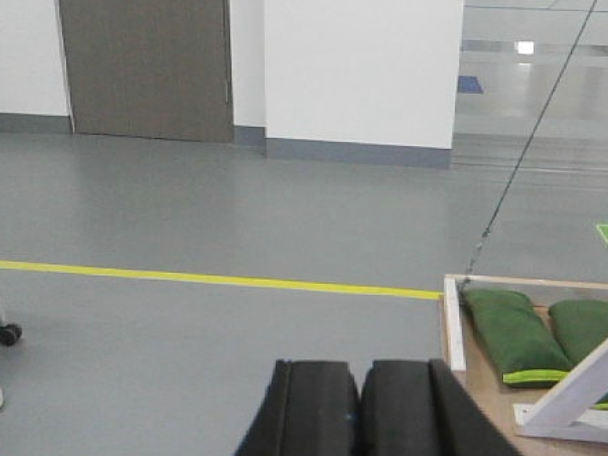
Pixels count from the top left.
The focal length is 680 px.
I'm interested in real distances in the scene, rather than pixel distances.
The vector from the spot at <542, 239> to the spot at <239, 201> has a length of 128 centimeters.
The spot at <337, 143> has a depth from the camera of 353 centimeters.
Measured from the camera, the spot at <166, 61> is 378 centimeters away.
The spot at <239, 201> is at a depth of 298 centimeters.
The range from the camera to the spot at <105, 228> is 271 centimeters.
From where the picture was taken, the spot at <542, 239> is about 264 centimeters away.
